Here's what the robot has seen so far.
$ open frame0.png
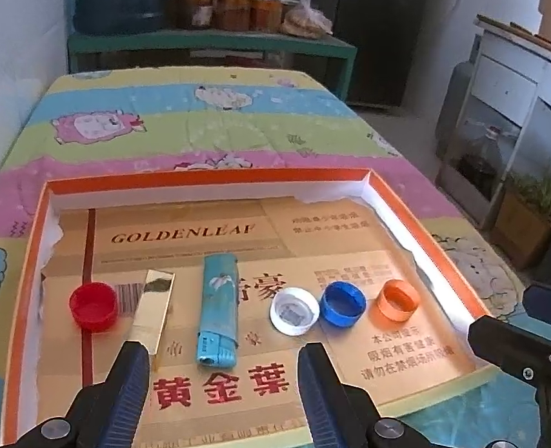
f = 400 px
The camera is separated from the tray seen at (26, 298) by 0.201 metres.
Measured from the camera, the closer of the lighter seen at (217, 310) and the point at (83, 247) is the lighter seen at (217, 310).
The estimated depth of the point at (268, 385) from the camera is 0.215 metres.
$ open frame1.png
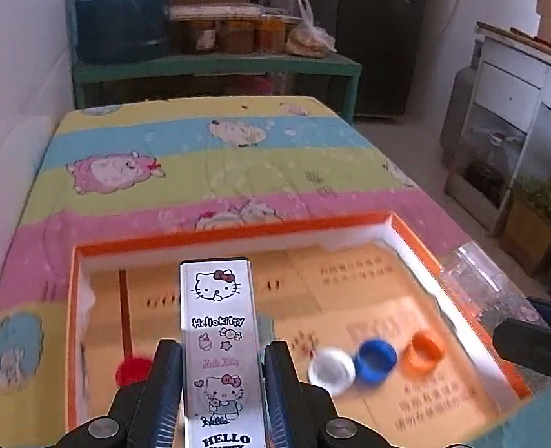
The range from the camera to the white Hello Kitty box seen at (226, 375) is 0.112 metres.
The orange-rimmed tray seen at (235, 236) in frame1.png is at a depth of 0.343 metres.
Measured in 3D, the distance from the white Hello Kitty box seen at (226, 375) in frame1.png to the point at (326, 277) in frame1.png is 0.240 metres.
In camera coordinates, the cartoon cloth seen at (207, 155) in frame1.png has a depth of 0.520 metres.
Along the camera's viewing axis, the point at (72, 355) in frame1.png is 0.220 metres out.
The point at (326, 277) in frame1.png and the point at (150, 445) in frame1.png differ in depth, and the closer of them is the point at (150, 445) in frame1.png.
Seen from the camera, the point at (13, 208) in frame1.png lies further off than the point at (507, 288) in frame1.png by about 0.204 metres.
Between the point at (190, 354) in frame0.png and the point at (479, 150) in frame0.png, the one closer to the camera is the point at (190, 354) in frame0.png.
